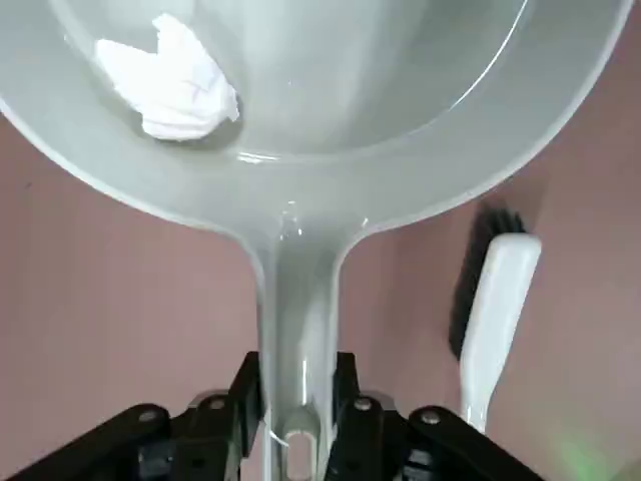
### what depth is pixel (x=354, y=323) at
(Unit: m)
0.383 metres

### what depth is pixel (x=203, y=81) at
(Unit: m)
0.167 metres

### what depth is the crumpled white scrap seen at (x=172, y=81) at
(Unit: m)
0.164 metres

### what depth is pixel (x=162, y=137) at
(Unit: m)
0.170 metres

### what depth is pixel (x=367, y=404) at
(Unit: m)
0.107 metres

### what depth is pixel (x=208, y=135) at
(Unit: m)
0.177 metres

